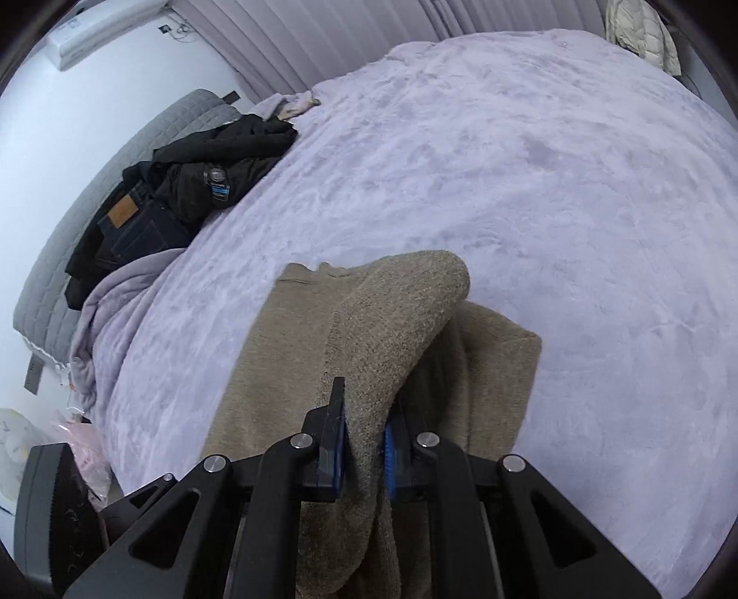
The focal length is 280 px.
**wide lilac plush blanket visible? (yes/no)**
Yes

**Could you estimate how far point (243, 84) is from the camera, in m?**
1.461 meters

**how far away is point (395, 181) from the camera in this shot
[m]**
0.306 meters

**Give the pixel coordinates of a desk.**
Desk not visible

